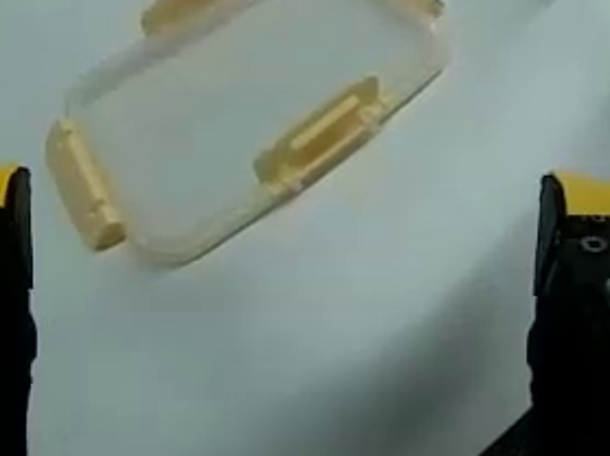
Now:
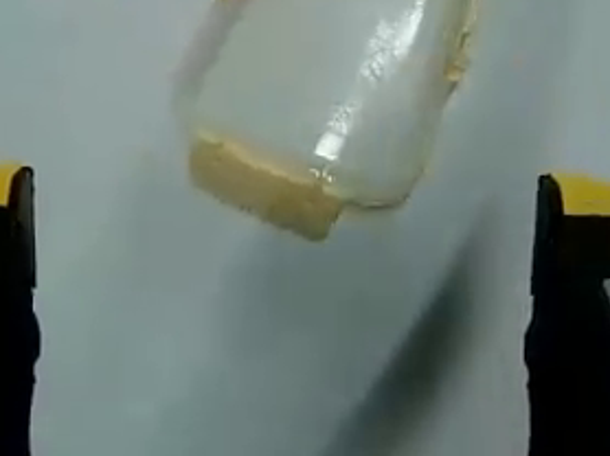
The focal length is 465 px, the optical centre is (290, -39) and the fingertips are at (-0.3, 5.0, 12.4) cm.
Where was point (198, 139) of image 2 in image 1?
[58, 123]
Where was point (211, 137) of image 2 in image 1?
[68, 126]
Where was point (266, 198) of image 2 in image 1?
[75, 196]
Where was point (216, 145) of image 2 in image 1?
[64, 132]
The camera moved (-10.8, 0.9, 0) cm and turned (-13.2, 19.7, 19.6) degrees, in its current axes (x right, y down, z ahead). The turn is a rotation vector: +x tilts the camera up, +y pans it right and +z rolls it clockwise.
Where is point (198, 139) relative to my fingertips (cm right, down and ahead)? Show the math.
Same point in image 1: (58, 123)
Lens distortion: too large to triangulate
Depth by eye ≈ 16.5 cm
Right of the camera ≈ -3.5 cm
Down from the camera ≈ 6.8 cm
From the fingertips = (right, down, depth) − fingertips = (-3.5, 6.8, 16.5) − (-0.3, 5.0, 12.4) = (-3.2, 1.8, 4.1) cm
Between the fingers? no
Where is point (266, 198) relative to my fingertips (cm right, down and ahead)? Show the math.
Same point in image 1: (75, 196)
Lens distortion: too large to triangulate
Depth by eye ≈ 15.7 cm
Right of the camera ≈ -0.9 cm
Down from the camera ≈ 8.8 cm
From the fingertips = (right, down, depth) − fingertips = (-0.9, 8.8, 15.7) − (-0.3, 5.0, 12.4) = (-0.6, 3.8, 3.3) cm
Between the fingers? no
